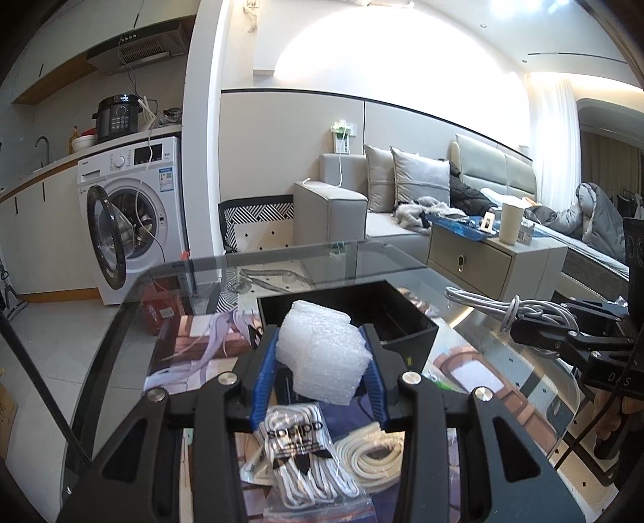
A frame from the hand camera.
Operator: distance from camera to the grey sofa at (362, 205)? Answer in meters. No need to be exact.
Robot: 1.04
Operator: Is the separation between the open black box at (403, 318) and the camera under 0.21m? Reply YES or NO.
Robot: NO
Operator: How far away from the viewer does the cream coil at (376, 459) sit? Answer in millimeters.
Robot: 154
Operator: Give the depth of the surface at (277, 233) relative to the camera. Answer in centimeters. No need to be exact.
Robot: 178
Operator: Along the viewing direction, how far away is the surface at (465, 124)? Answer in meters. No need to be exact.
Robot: 1.87
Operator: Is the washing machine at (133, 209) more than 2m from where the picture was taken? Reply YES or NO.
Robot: NO
